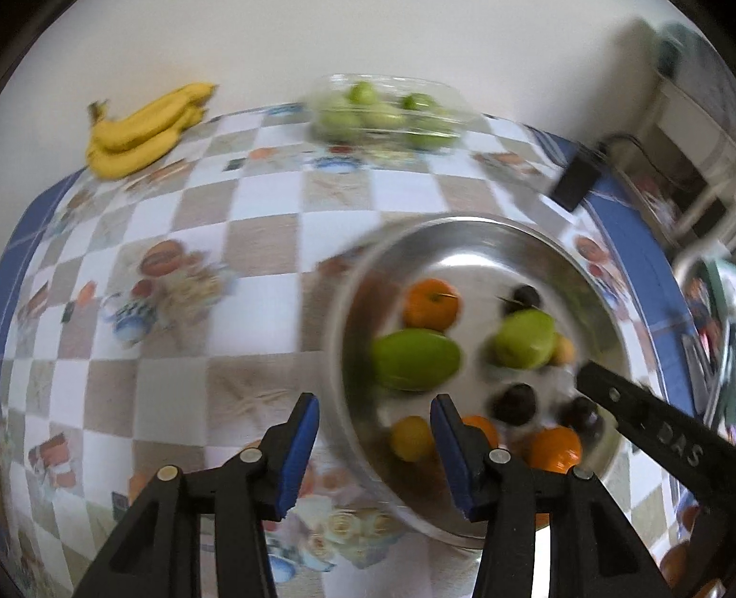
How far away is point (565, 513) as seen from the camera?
0.05 metres

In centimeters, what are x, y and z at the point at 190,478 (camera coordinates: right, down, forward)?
(-5.3, 5.1, 6.2)

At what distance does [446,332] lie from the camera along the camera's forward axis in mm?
198

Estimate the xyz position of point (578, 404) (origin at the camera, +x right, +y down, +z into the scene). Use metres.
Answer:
(0.153, 0.074, 0.162)

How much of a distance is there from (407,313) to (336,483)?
0.12 meters

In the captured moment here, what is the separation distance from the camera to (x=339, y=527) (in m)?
0.13

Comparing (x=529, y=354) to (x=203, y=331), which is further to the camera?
(x=203, y=331)

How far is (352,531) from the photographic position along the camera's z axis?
0.13 m

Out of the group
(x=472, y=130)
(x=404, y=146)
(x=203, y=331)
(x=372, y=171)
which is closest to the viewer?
(x=203, y=331)

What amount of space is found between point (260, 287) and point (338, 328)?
0.269 feet

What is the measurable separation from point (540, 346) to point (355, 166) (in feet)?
0.78

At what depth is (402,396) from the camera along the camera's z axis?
0.17 m

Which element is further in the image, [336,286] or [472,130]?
[472,130]

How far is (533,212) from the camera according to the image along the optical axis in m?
0.27

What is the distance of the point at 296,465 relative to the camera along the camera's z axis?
77 millimetres

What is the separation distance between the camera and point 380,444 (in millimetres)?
151

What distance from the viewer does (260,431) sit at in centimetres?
15.9

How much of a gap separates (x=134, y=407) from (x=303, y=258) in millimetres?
176

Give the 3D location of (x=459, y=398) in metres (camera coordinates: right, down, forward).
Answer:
(0.060, 0.064, 0.176)

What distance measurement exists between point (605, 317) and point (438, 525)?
0.21 meters

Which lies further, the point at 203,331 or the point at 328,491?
the point at 203,331

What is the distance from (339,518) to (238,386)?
105mm

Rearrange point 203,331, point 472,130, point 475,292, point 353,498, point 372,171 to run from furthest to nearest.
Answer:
point 472,130, point 372,171, point 475,292, point 203,331, point 353,498
